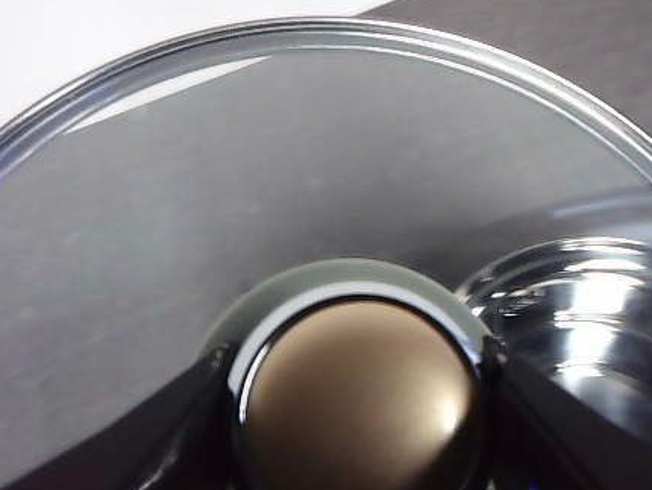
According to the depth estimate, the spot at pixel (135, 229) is 70.7 cm from the camera.
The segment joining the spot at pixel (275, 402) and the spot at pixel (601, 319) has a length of 38.7 cm.
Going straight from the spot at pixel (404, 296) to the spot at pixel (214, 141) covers 65.4 cm.
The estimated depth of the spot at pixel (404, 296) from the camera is 11.1 cm.
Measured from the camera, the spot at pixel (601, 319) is 44.5 cm away.
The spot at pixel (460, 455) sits 10.5 cm from the camera.
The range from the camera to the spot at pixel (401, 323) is 10.9 cm.
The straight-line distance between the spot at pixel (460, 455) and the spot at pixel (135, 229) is 64.0 cm.
